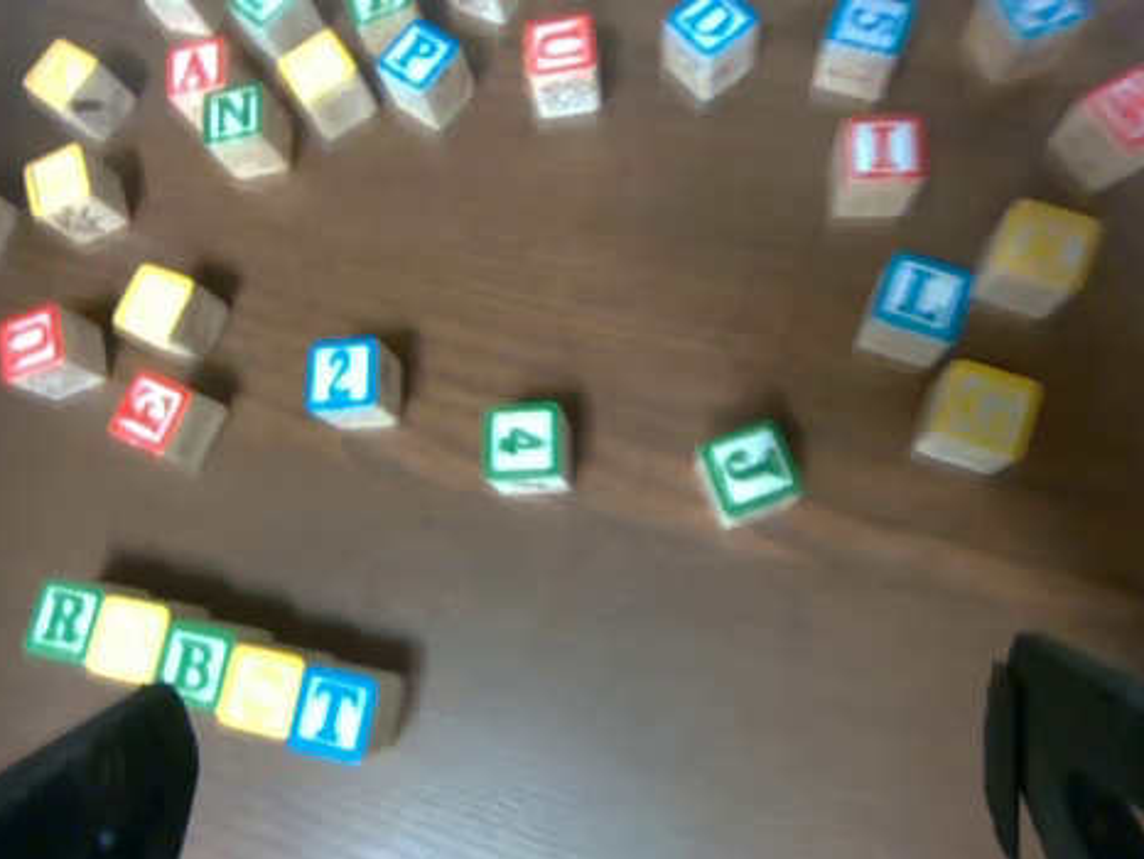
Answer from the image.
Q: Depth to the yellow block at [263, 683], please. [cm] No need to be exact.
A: That's 30 centimeters.
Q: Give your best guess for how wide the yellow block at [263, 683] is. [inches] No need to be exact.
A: Best guess: 1 inch.
